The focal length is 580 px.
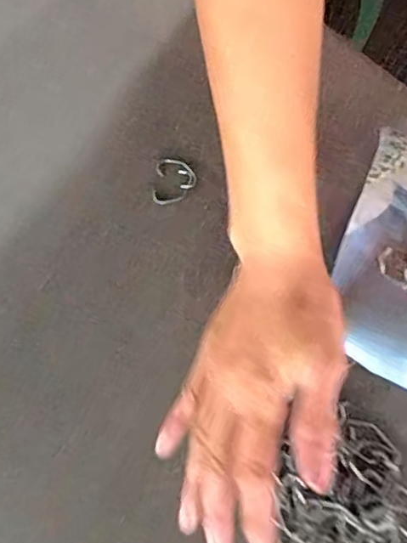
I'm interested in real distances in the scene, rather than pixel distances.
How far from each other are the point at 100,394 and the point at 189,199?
0.461 feet

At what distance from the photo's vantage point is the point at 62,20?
1.495ft

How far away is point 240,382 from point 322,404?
1.62 inches

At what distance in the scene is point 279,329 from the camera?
30.0cm

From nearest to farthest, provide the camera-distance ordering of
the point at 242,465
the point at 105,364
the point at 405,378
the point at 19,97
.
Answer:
the point at 242,465, the point at 405,378, the point at 105,364, the point at 19,97

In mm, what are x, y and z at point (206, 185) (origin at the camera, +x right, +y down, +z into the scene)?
(3, -62, 410)

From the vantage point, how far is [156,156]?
41.7 cm

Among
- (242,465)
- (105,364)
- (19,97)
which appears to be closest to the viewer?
(242,465)

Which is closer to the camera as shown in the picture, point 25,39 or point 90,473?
point 90,473

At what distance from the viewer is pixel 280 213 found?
300 millimetres

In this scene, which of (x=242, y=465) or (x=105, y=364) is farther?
(x=105, y=364)

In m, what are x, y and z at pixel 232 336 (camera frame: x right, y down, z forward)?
(0.016, 0.032, 0.314)

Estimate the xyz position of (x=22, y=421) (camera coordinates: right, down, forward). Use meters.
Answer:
(-0.110, 0.088, 0.377)

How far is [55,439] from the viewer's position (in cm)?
37.6

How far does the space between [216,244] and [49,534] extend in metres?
0.197

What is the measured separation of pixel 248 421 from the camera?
304 mm

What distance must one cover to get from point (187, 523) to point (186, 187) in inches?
8.14

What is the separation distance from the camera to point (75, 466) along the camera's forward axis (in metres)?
0.375

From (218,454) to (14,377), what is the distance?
0.470 feet

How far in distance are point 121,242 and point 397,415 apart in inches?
8.23

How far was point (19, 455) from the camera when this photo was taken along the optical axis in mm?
374

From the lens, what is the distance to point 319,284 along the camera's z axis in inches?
11.95

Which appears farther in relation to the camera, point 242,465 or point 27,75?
point 27,75
